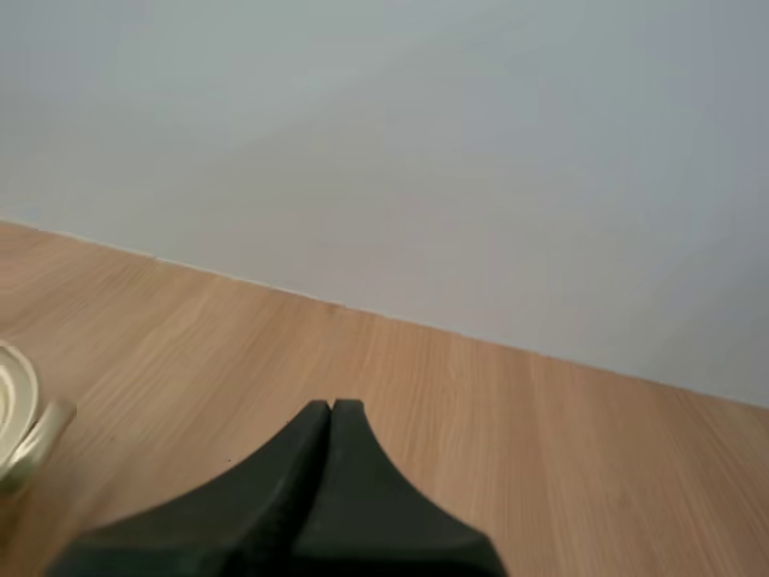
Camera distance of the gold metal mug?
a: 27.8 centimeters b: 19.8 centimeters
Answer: b
